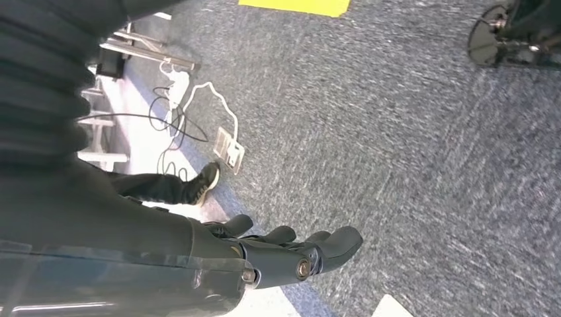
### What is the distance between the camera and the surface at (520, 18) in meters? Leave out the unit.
0.4

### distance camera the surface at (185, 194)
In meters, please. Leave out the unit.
1.5

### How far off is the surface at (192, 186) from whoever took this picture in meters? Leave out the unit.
1.4

